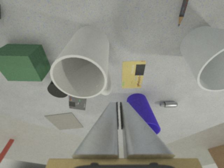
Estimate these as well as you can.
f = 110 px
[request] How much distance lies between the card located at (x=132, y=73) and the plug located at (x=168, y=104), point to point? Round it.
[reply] Around 16 cm.
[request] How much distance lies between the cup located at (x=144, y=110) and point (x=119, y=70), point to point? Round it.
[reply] Around 12 cm.
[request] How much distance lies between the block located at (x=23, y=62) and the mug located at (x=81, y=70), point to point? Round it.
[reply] Around 10 cm.
